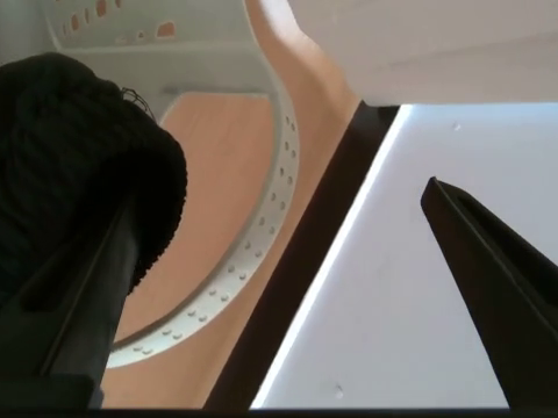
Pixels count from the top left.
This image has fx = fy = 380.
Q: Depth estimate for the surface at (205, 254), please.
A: 59.2 centimetres
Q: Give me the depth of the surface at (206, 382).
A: 62.9 centimetres
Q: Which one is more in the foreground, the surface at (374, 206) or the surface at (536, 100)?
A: The surface at (536, 100)
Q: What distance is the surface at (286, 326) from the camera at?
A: 61.0 centimetres
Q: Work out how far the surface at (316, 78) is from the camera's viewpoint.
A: 66.3 centimetres
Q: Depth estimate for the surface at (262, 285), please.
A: 66.9 centimetres
